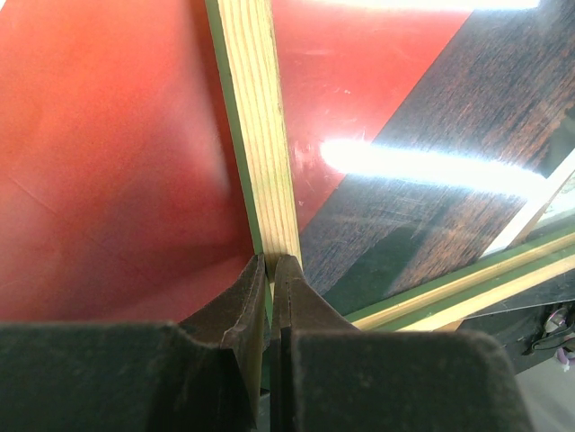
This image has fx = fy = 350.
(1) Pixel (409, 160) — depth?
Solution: 178 mm
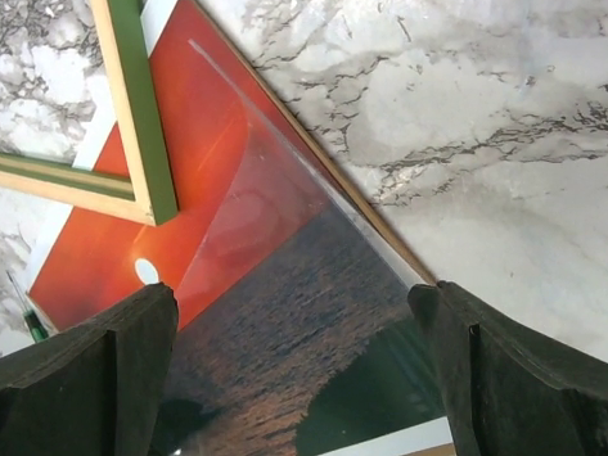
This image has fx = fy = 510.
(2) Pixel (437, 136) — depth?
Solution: 222 mm
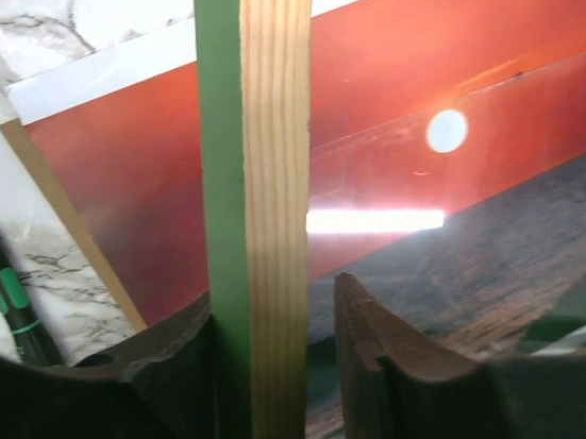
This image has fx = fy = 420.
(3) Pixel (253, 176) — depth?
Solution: 90 mm
